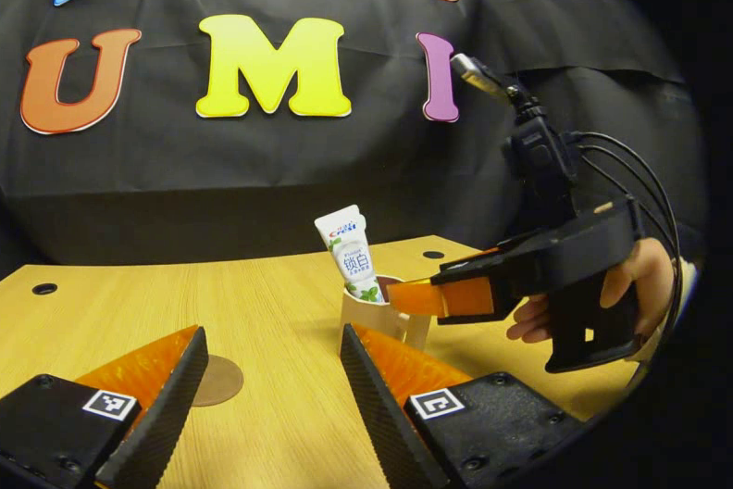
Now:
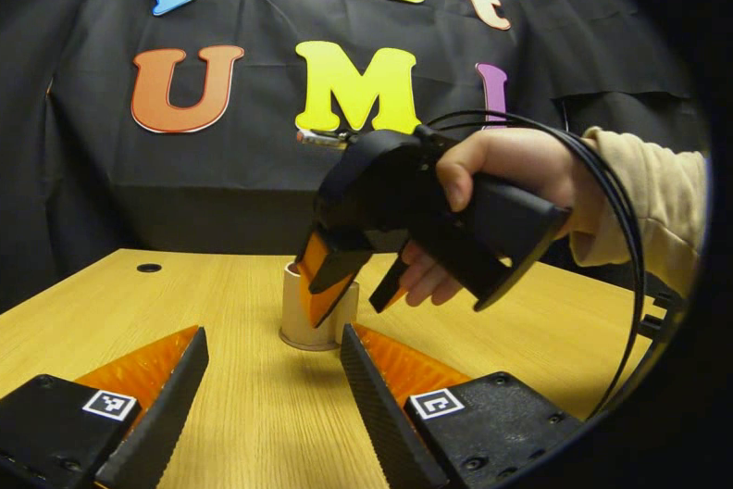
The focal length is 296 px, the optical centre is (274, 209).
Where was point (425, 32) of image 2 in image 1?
[358, 2]
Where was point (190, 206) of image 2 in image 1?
[84, 215]
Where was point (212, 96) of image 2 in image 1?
[103, 87]
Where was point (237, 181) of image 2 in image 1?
[131, 182]
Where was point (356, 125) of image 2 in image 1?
[269, 107]
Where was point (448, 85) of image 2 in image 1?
[383, 57]
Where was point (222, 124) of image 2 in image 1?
[113, 118]
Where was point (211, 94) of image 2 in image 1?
[102, 84]
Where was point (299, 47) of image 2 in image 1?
[203, 23]
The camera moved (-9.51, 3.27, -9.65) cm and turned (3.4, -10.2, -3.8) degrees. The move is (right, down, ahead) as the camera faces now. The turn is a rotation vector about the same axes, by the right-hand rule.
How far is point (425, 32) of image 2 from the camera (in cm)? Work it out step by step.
Same point in image 1: (358, 2)
Lens distortion: too large to triangulate
Depth by eye ≈ 69.8 cm
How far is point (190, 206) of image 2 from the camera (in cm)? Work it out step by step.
Same point in image 1: (84, 215)
Lens distortion: too large to triangulate
Depth by eye ≈ 67.5 cm
